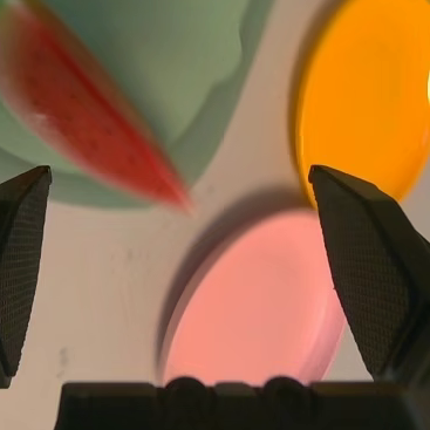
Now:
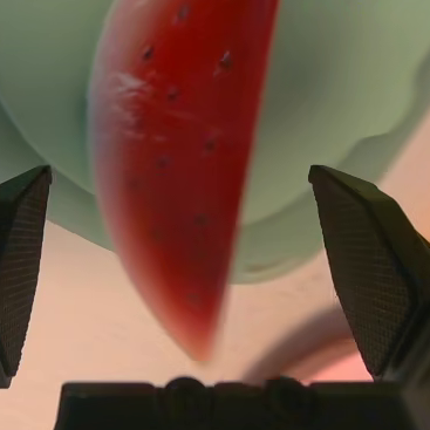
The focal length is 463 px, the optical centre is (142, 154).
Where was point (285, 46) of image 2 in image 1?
[145, 29]
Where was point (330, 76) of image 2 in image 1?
[182, 44]
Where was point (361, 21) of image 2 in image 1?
[193, 2]
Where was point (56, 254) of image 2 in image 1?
hidden
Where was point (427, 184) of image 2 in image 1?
[264, 106]
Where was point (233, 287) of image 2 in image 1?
[149, 210]
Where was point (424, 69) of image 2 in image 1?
[244, 27]
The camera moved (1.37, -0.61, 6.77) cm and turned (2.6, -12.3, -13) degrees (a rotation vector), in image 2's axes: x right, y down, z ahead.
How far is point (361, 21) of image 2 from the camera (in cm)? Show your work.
Same point in image 1: (193, 2)
Lens distortion: small
With the camera's turn undone = (193, 2) rotated by (-2.6, 12.3, 13) degrees = (328, 45)
Shift in x = 328 − 361 = -33 px
Pixels from centre = 328 − 142 = 186 px
Depth = (focal length × move right − pixels from centre × move ahead) / shift = (463 × 1.37 − 186 × 6.77) / (-33) = (634.31 − 1259.22) / (-33) = -624.91 / (-33) = 18.9 cm
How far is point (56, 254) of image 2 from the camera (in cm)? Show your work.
Same point in image 1: hidden, so can't triangulate
Depth by eye ≈ 18.3 cm
